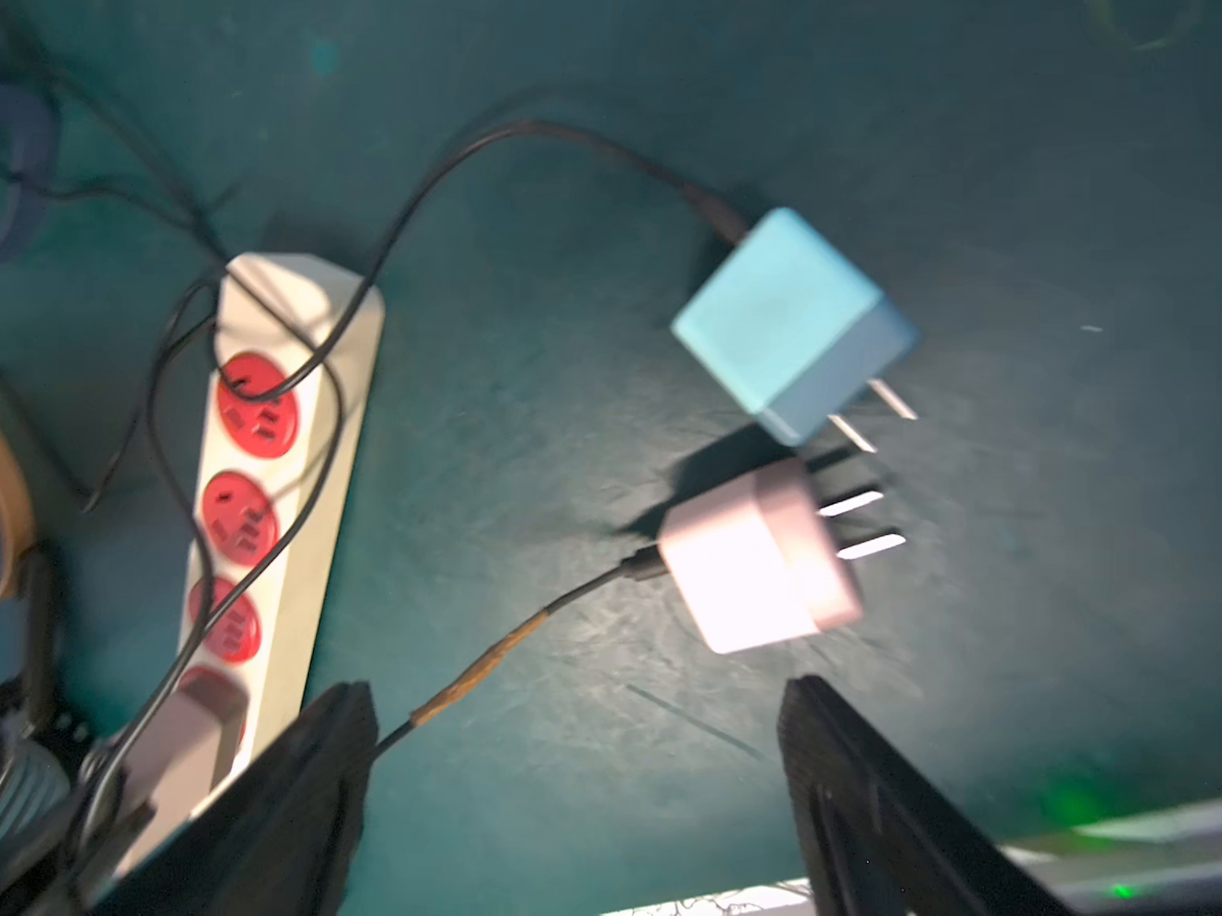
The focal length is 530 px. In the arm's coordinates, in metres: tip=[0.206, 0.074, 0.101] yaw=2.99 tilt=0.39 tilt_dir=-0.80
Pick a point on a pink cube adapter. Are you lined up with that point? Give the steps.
Pink cube adapter: pixel (756, 568)
Spot straight below the gripper: (655, 541)
Offset right in the picture ≈ 0.029 m
Offset up in the picture ≈ -0.001 m
Picture right, in the arm's axes = (cos(yaw), sin(yaw)) = (cos(2.99), sin(2.99)) = (-0.989, 0.151)
Picture up, in the arm's axes = (-sin(yaw), cos(yaw)) = (-0.151, -0.989)
Move = offset right × picture right + offset up × picture up = 0.029 × (-0.989, 0.151) + (-0.001) × (-0.151, -0.989) = (-0.029, 0.005) m
Goal = tip + move = (0.206, 0.074) + (-0.029, 0.005) = (0.177, 0.079) m
Distance to move = √((-0.029)² + 0.005²) = 0.029 m
Lined up (within 0.02 m)? 0.029 ≥ 0.02, so no
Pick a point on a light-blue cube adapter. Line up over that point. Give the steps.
Light-blue cube adapter: pixel (787, 324)
Spot straight below the gripper: (655, 541)
Offset right in the picture ≈ 0.032 m
Offset up in the picture ≈ 0.063 m
Picture right, in the arm's axes = (cos(yaw), sin(yaw)) = (cos(2.99), sin(2.99)) = (-0.989, 0.151)
Picture up, in the arm's axes = (-sin(yaw), cos(yaw)) = (-0.151, -0.989)
Move = offset right × picture right + offset up × picture up = 0.032 × (-0.989, 0.151) + 0.063 × (-0.151, -0.989) = (-0.041, -0.057) m
Goal = tip + move = (0.206, 0.074) + (-0.041, -0.057) = (0.165, 0.017) m
Distance to move = √((-0.041)² + (-0.057)²) = 0.070 m
Already lined up (within 0.02 m)? 0.070 ≥ 0.02, so no
